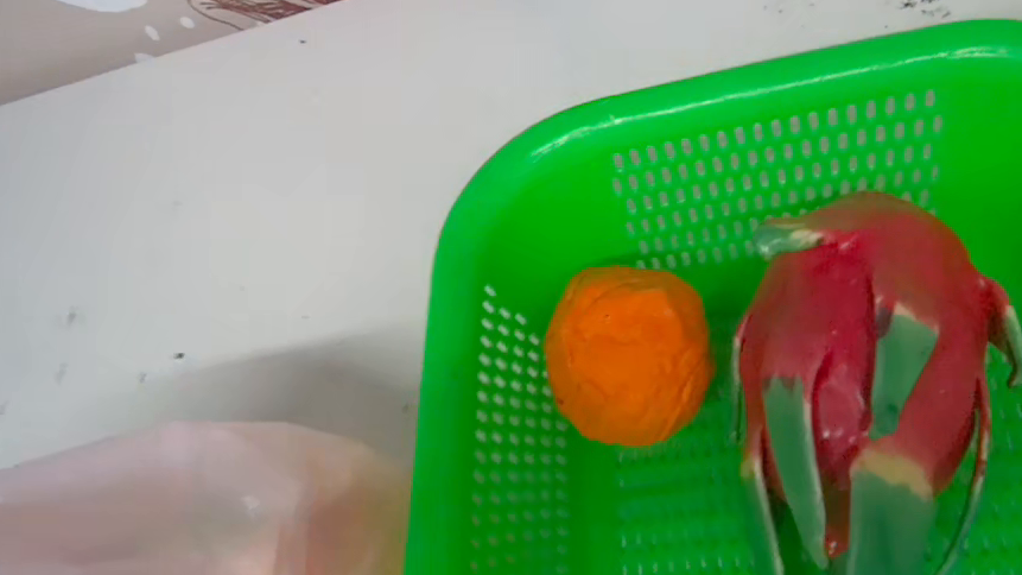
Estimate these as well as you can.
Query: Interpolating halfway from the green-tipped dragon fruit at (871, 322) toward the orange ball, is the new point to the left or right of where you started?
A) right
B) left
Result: B) left
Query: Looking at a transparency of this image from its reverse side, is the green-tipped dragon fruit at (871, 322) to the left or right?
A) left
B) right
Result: A) left
